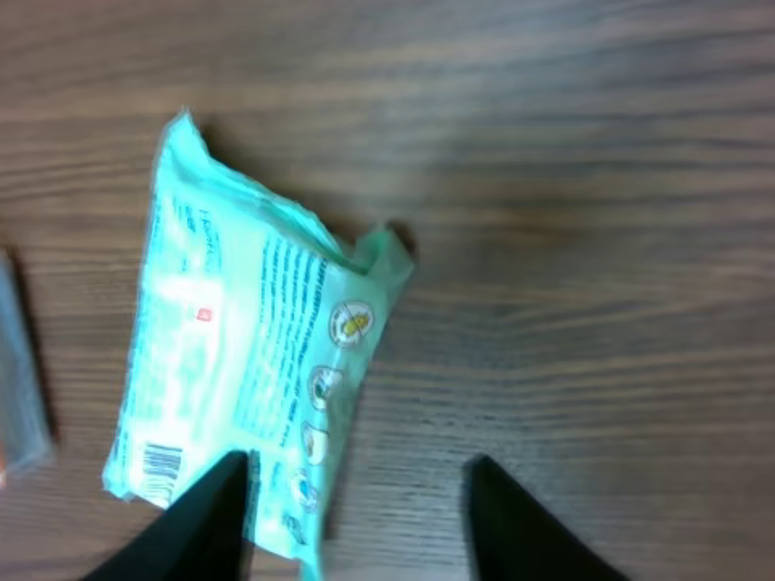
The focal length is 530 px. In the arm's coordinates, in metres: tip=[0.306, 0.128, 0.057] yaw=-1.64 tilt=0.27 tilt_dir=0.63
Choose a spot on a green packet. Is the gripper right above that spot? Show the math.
Green packet: at (265, 299)
Spot straight below the gripper: (403, 356)
Gap right in the image ≈ -0.032 m
Gap up in the image ≈ 0.023 m
Image right, in the arm's axes = (cos(yaw), sin(yaw)) = (cos(-1.64), sin(-1.64)) = (-0.069, -0.998)
Image up, in the arm's axes = (-sin(yaw), cos(yaw)) = (0.998, -0.069)
Move = gap right × image right + gap up × image up = -0.032 × (-0.069, -0.998) + 0.023 × (0.998, -0.069) = (0.025, 0.030) m
Goal = tip + move = (0.306, 0.128) + (0.025, 0.030) = (0.331, 0.158) m
Distance to move = √(0.025² + 0.030²) = 0.039 m
Lined up (within 0.02 m)? 0.039 ≥ 0.02, so no
